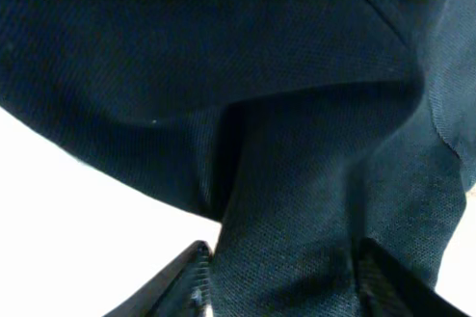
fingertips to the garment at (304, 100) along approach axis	0.007 meters.
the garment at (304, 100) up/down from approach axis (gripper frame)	Up by 0.047 meters.
